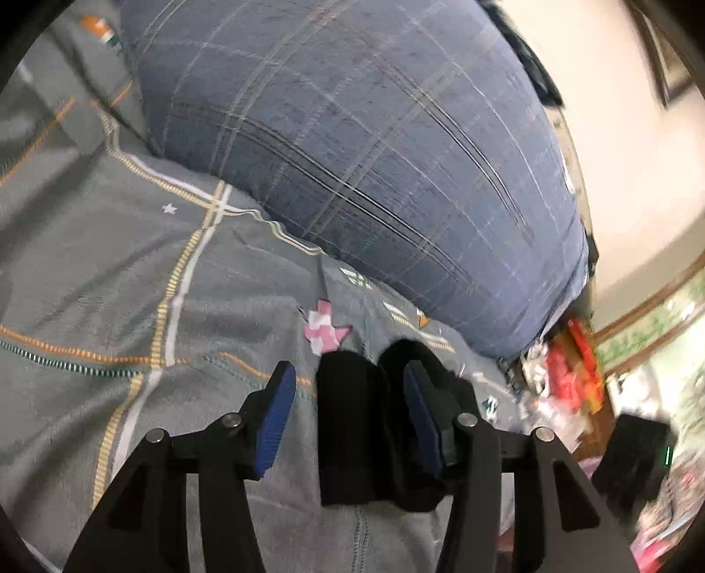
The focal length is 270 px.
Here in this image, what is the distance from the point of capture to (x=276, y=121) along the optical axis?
0.238 metres

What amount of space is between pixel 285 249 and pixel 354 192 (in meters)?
0.110

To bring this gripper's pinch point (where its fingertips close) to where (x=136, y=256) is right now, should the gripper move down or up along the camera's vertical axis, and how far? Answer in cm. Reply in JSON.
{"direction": "up", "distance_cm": 6.6}

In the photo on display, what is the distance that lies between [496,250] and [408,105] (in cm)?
30.6

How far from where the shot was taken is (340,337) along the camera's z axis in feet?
0.934

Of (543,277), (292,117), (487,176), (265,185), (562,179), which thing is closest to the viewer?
(292,117)

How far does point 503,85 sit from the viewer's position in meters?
0.257

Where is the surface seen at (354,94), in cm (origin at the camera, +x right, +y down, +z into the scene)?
(0.4, -22.1, 23.9)

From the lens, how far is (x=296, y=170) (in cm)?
28.1

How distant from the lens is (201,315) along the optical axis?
0.183 metres

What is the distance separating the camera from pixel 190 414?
0.141 metres

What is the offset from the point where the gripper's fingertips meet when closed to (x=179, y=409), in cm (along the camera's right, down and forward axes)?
(-10.9, 3.8, 0.6)

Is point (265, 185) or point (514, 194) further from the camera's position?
point (514, 194)

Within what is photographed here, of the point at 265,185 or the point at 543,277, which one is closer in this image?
the point at 265,185

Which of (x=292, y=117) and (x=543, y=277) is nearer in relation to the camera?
(x=292, y=117)

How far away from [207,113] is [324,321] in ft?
0.855

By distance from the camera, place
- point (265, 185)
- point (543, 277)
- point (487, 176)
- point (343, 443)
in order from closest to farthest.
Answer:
point (343, 443), point (265, 185), point (487, 176), point (543, 277)

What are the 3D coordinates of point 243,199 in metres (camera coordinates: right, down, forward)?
(-0.125, -0.113, 0.287)

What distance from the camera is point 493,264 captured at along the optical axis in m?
0.462

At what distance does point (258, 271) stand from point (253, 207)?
3.63 inches

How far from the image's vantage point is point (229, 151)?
9.71 inches

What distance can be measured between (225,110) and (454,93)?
0.901 ft

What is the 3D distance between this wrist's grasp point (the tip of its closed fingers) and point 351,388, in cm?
10.0

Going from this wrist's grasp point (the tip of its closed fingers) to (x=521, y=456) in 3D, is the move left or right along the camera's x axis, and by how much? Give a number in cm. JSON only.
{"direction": "right", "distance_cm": 5.3}

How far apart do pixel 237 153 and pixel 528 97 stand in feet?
1.446

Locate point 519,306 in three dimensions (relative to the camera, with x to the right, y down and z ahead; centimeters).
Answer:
(41.5, 2.5, 57.7)

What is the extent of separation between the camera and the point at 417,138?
289 millimetres
